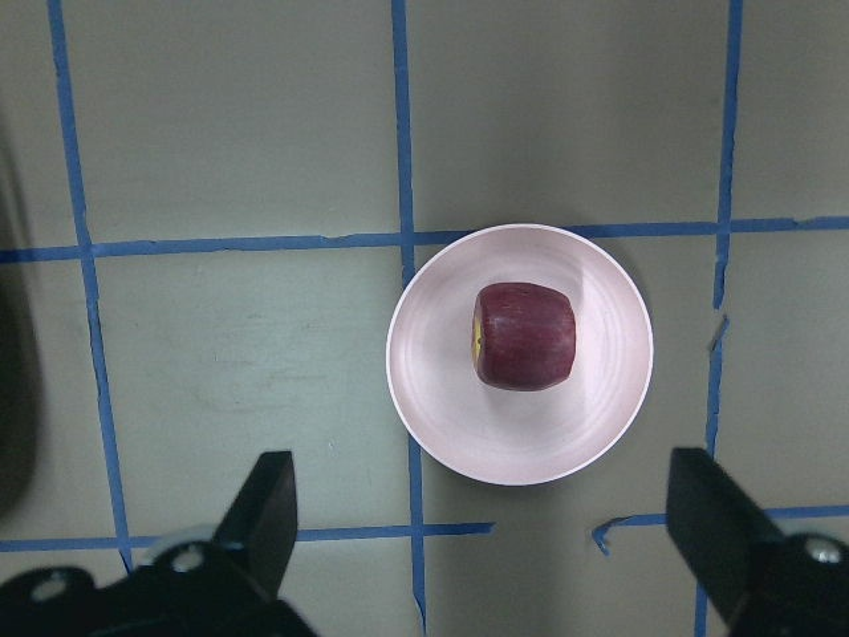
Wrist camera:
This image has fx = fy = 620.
Operator: So is the apple left of the fingers, or right of them? Tell me briefly.
Robot: Right!
Operator: Is the plate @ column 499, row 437 on the left or right of the gripper as seen in the photo? Tell me briefly.
Robot: Right, judging by the image.
Operator: What's the approach-axis offset to the plate from the fingertips (inches)? Tell me briefly.
Robot: 12in in the pointing direction.
Operator: Along the gripper's forward direction, how far do the fingertips have left to the apple (inches)? Tell me briefly.
Robot: Around 10in to go.
